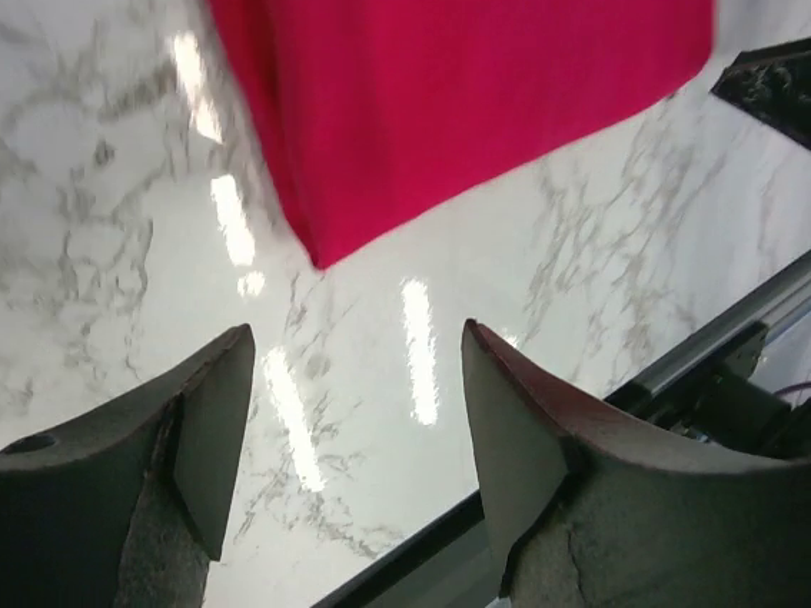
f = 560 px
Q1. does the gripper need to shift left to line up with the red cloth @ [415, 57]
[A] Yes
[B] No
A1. B

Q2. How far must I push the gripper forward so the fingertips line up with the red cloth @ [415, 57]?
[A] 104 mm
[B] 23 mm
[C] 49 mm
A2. A

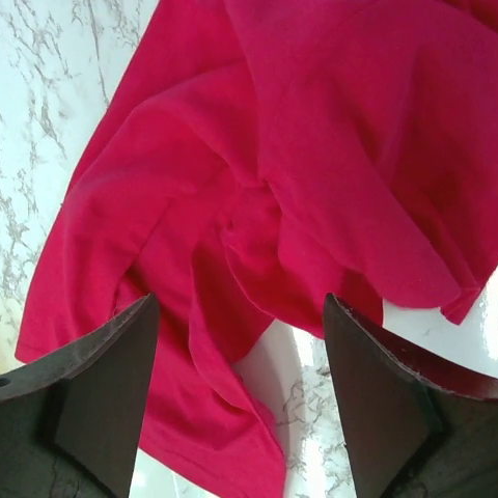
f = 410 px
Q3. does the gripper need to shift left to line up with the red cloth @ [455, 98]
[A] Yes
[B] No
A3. B

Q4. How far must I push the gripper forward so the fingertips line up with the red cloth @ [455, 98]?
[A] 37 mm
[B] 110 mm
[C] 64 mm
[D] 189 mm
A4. B

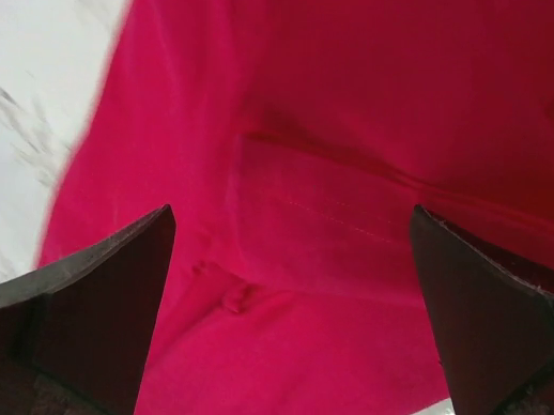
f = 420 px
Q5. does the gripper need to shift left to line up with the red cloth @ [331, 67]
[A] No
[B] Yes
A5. A

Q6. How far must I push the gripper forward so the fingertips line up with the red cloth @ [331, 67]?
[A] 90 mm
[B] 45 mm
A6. B

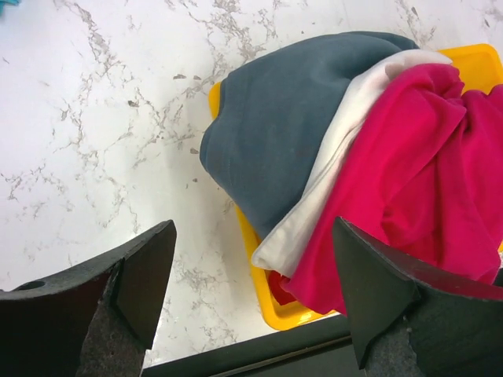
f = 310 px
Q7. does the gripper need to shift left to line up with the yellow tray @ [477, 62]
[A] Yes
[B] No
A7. B

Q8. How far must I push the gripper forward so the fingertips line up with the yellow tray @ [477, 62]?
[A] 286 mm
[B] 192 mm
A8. A

